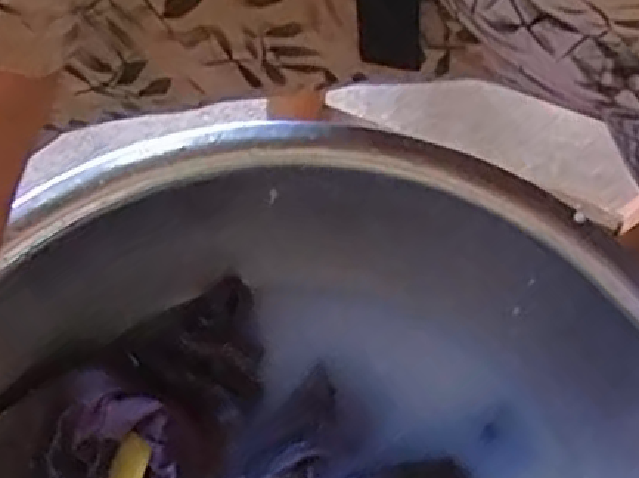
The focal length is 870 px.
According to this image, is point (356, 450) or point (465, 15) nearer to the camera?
point (465, 15)

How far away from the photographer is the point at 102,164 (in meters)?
0.621

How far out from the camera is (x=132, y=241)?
0.713 m

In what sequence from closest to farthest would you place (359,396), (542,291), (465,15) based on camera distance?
(465,15), (542,291), (359,396)

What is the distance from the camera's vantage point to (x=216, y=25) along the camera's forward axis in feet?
1.372

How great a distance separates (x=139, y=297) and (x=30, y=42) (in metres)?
0.433

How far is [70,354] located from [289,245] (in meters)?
0.205

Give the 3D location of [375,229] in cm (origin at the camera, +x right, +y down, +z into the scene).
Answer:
(4.8, -0.8, 74.1)

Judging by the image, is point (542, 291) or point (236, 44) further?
point (542, 291)

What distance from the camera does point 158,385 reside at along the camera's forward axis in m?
0.705

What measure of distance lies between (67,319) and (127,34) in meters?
0.355

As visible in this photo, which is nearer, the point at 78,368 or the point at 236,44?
the point at 236,44

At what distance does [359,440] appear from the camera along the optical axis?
0.721 meters

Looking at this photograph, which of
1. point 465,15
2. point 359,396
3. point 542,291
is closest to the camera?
point 465,15

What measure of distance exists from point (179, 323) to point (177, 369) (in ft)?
0.135

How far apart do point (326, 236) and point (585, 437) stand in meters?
0.267

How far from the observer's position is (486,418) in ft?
2.364

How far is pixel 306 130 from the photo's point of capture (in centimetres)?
63.9

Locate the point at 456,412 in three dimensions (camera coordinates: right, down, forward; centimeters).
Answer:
(11.5, 14.6, 72.5)

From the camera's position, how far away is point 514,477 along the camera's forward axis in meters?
0.707

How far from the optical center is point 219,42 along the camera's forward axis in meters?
0.425

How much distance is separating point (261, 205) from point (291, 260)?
5.4cm

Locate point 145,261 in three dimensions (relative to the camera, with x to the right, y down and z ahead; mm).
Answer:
(-145, 19, 721)
